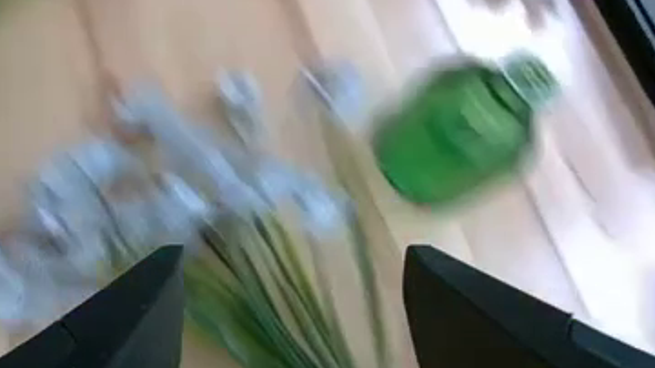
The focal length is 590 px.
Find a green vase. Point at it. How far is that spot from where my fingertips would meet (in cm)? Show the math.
Where the fingertips would meet: pixel (310, 276), depth ≈ 10.9 cm
Green vase: pixel (452, 143), depth ≈ 26.9 cm
Forward = object depth - fingertip depth = 26.9 - 10.9 = 16.0 cm
Right of the fingertips ≈ 8.0 cm
Down from the fingertips ≈ -3.3 cm
Distance = √(forward² + right² + down²) = √(16.0² + 8.0² + (-3.3)²) = 18.2 cm
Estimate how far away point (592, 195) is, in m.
0.342
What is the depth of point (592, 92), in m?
0.376
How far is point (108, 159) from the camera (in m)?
0.223
